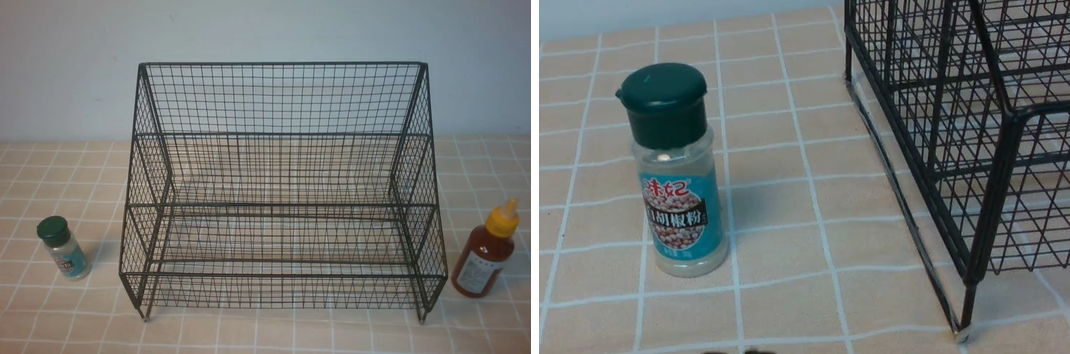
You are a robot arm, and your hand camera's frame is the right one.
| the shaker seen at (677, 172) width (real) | 4cm |
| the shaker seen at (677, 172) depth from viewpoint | 28cm |
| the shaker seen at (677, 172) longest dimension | 11cm |
